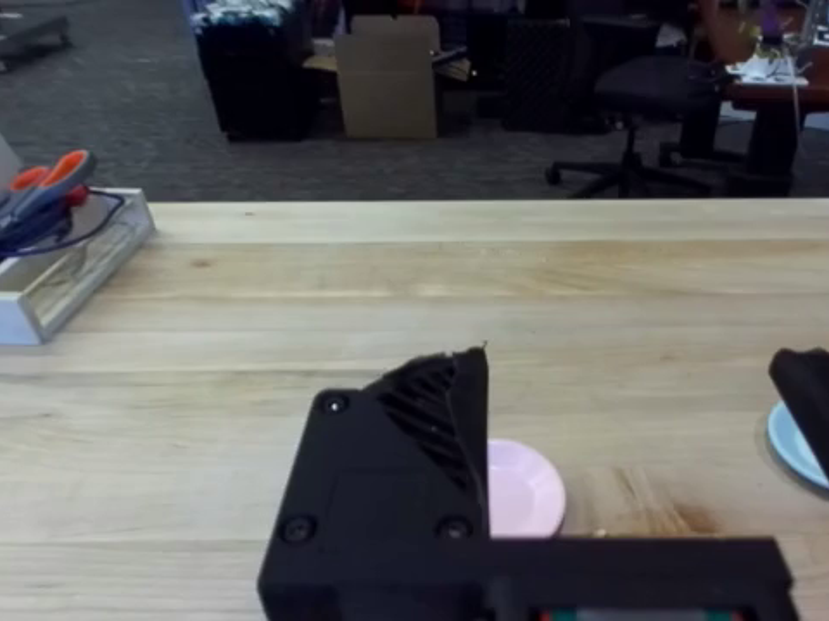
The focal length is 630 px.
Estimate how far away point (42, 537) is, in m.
0.34
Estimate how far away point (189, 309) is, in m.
0.51
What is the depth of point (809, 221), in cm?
62.4
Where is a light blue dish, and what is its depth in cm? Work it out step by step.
Location: (779, 437)
Opposite edges: (771, 413), (813, 484)
Apparent span = √((813 − 771)² + (484 − 413)²) = 82 px
Actual span ≈ 5.0 cm
Depth = focal length × actual span / apparent span = 630 × 5.0 / 82 = 38.4 cm
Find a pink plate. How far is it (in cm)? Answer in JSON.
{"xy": [525, 483], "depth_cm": 35.4}
